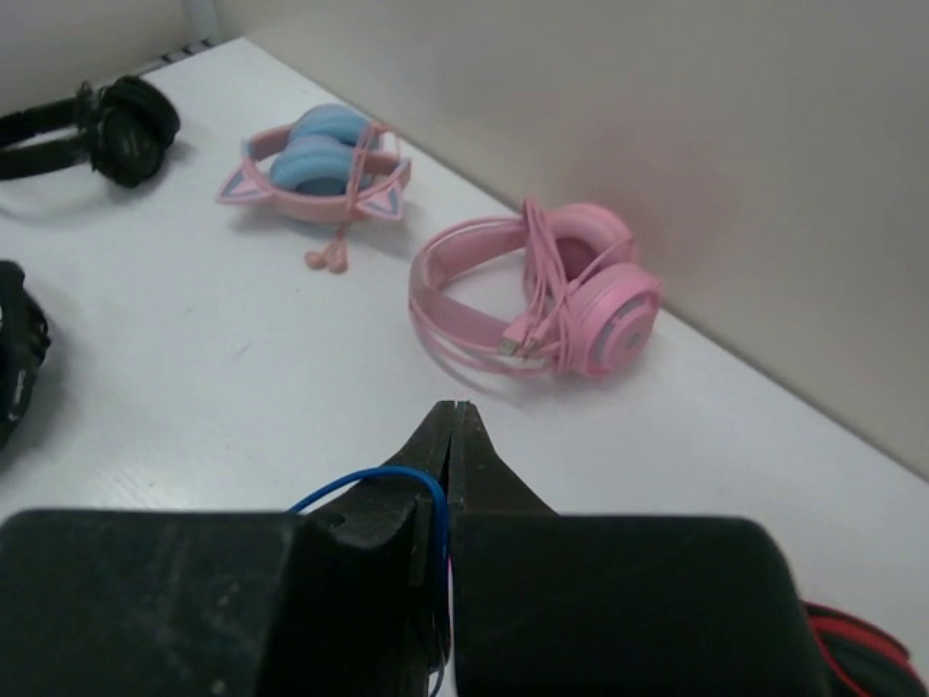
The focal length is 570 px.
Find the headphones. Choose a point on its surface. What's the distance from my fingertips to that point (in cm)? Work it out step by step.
Where the fingertips would meet: pixel (454, 417), depth ≈ 14.9 cm
Headphones: pixel (585, 323), depth ≈ 45.1 cm
Ahead = object depth - fingertip depth = 45.1 - 14.9 = 30.2 cm
Right of the fingertips ≈ 9.2 cm
Down from the fingertips ≈ -3.6 cm
Total distance = sqrt(ahead^2 + right^2 + down^2) = sqrt(30.2^2 + 9.2^2 + (-3.6)^2) = 31.8 cm
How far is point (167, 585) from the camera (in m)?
0.031
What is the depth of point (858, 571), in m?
0.462
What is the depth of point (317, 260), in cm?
53.4
